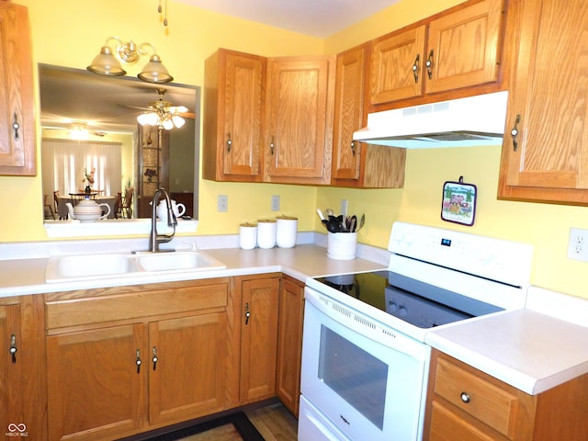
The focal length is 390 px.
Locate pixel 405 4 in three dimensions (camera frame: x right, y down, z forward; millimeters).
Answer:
(599, -1161, 2096)

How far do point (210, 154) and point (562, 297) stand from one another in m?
1.83

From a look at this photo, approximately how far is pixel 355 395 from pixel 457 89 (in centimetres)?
128

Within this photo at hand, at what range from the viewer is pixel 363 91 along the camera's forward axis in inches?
78.2

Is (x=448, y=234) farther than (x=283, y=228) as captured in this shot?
No

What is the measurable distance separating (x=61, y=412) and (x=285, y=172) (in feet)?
5.22

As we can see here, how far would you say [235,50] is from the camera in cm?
232

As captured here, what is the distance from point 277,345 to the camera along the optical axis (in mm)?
2166

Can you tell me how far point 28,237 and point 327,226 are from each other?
163cm

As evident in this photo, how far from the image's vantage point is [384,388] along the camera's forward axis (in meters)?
1.43

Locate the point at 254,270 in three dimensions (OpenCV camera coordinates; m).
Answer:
(-0.21, 0.26, 2.05)

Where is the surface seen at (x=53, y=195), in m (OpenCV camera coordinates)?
(-1.95, -0.21, 3.17)

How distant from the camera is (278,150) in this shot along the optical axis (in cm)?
227

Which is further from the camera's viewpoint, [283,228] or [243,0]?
[283,228]

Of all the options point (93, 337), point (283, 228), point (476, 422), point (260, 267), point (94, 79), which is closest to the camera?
point (476, 422)

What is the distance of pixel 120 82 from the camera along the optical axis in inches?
122

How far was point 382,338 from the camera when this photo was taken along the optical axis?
54.9 inches

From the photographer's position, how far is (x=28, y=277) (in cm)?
168

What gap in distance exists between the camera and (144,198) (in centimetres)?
480

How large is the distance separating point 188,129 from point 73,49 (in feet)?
3.23

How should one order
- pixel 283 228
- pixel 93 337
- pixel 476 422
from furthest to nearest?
pixel 283 228 → pixel 93 337 → pixel 476 422

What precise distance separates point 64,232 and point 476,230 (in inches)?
83.0

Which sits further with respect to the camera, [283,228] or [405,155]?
[283,228]
